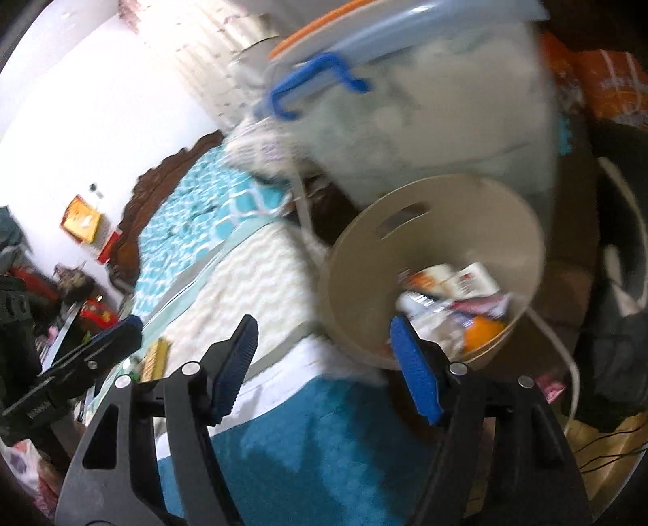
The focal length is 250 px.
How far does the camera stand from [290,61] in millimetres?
204

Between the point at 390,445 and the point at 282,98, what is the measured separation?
1.160 ft

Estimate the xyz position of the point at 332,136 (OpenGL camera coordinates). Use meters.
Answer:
(0.013, 0.173, -0.322)

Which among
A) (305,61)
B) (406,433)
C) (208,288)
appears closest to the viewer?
(406,433)

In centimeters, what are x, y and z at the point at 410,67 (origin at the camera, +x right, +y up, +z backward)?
(7.3, 16.2, -15.4)

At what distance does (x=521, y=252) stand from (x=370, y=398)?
0.183 m

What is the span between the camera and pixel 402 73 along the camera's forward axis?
0.164 metres

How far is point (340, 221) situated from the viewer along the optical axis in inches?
21.74

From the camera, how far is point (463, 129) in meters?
0.177

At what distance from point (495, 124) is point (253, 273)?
1.169 feet

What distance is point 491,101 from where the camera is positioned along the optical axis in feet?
0.445

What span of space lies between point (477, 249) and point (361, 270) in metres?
0.150

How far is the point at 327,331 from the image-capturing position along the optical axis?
215 millimetres

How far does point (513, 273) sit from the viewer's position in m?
0.199

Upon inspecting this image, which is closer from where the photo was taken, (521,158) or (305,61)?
(521,158)

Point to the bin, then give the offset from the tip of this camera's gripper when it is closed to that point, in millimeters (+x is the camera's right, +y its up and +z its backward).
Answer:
(348, 259), offset (27, 37, -155)

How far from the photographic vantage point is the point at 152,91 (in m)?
1.522

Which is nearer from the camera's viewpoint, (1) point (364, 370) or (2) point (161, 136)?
(1) point (364, 370)
